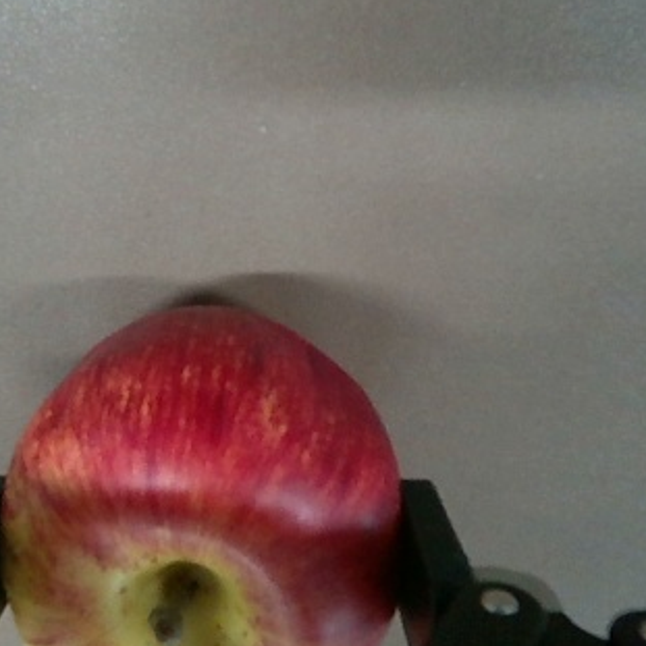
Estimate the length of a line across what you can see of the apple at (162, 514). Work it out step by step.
Physical size ≈ 6.6 cm
Edges: (3, 514), (397, 514)
Apparent size = 397 − 3 = 394 px
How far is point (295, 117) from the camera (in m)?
0.167
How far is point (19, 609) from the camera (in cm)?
13.3
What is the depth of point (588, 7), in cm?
15.6
